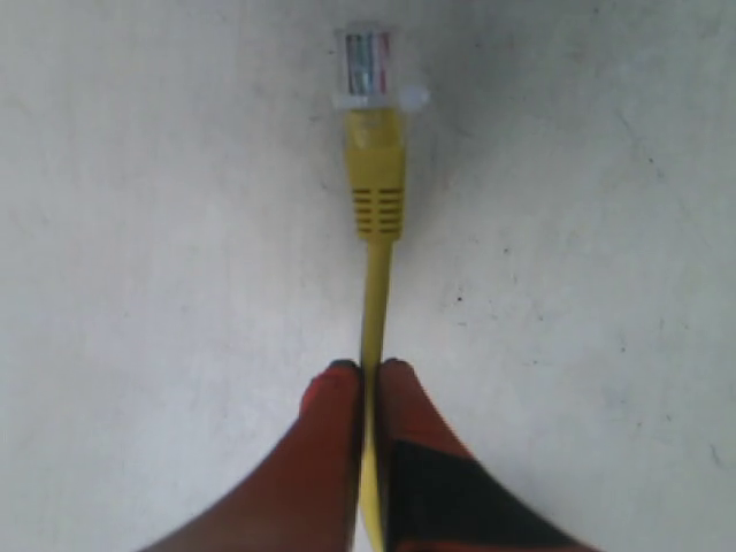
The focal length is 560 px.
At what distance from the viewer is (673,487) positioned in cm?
17.0

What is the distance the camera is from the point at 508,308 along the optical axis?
0.157 meters

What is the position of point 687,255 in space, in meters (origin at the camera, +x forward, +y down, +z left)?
(0.155, 0.002, -0.087)

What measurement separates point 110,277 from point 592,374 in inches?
5.33

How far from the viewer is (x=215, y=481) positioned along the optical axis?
16.7 cm

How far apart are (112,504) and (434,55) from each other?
0.511ft

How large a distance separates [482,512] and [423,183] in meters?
0.096

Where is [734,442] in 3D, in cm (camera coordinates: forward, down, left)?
(16.7, 5.6, -10.8)

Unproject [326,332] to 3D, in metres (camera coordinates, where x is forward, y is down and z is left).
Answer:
(0.158, 0.023, 0.011)

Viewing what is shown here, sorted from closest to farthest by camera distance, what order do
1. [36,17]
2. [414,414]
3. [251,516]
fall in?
[251,516] < [414,414] < [36,17]

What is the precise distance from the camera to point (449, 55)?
5.68 inches

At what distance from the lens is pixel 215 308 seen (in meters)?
0.156

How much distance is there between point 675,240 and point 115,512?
6.95 inches

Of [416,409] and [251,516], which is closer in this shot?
[251,516]

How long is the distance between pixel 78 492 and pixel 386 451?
124 millimetres

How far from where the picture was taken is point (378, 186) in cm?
10.9

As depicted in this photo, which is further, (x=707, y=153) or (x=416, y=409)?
(x=707, y=153)

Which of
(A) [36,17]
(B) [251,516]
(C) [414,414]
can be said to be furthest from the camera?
(A) [36,17]

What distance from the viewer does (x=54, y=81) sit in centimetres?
14.3

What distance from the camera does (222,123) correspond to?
0.148 m

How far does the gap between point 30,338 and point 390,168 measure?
0.114 meters

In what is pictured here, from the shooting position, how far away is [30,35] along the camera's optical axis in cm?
14.1
